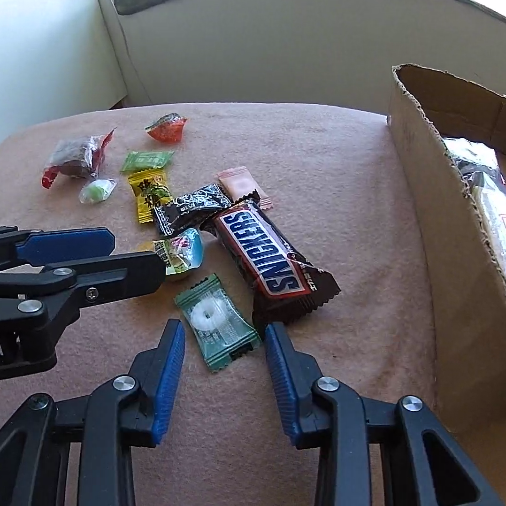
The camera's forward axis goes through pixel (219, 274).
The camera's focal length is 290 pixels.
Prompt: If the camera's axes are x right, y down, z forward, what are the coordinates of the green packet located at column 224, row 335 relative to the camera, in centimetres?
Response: (0.1, 3.6, 12.7)

